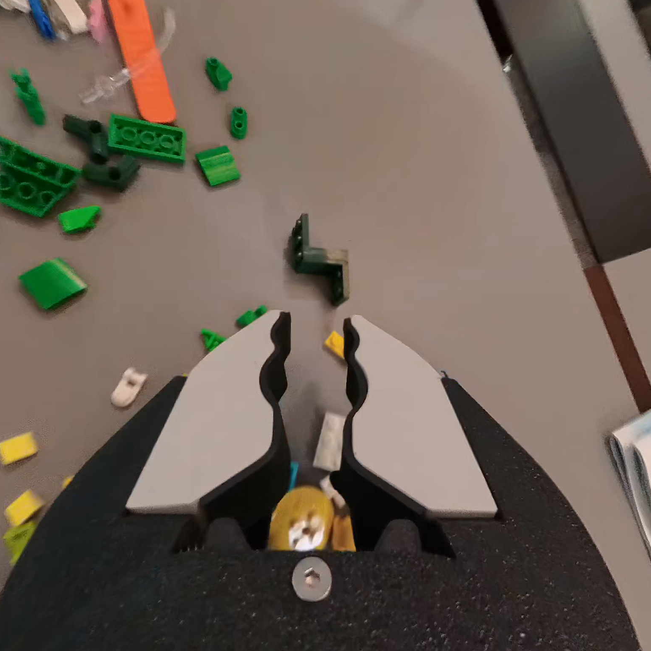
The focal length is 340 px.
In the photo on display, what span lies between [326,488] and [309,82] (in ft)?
0.710

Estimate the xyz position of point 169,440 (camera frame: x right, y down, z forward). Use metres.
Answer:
(-0.034, 0.026, 0.072)

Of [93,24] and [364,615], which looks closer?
[364,615]

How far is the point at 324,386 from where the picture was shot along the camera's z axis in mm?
165

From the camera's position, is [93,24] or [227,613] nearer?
[227,613]

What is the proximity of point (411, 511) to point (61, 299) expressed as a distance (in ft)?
0.487

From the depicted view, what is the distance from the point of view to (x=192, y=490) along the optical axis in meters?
0.062

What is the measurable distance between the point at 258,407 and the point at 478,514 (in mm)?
51

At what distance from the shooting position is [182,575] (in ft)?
0.153

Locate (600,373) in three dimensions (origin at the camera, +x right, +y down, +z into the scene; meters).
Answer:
(0.177, 0.033, 0.225)

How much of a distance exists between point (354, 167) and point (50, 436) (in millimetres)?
194

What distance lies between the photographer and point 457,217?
0.703 feet

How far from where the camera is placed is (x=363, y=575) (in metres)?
0.048

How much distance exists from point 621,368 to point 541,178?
139 mm

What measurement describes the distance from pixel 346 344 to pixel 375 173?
0.417 feet

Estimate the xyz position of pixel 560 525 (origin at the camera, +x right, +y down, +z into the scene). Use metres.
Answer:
(0.042, 0.036, 0.060)

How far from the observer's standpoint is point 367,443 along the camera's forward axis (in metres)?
0.074

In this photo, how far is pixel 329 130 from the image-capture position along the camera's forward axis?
198 millimetres

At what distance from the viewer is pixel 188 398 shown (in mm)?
84

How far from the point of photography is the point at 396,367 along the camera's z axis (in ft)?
0.319

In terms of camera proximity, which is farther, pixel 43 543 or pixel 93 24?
pixel 93 24
